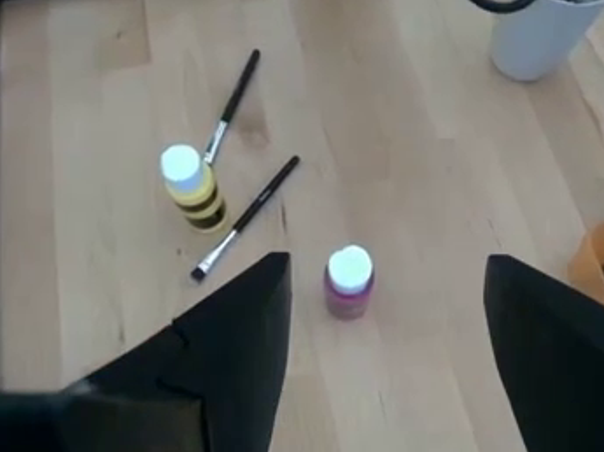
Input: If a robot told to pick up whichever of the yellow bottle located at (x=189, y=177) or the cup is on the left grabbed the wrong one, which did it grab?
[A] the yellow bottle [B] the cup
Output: B
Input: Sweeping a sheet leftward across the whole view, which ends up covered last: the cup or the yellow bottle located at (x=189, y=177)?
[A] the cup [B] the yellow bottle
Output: B
